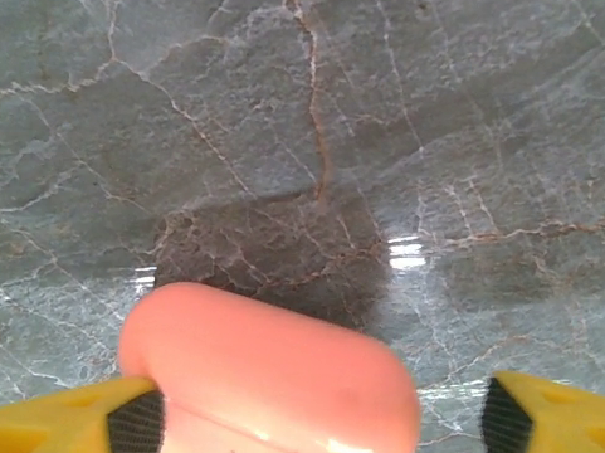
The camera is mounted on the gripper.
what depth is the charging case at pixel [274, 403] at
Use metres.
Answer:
0.085 m
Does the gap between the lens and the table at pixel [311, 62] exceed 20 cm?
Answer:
no
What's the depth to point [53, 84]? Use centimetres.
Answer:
8.6 cm
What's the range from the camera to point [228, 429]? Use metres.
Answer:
0.091 m
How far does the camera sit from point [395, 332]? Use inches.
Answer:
4.3 in
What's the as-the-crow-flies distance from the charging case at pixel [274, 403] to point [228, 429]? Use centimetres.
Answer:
1.3 cm
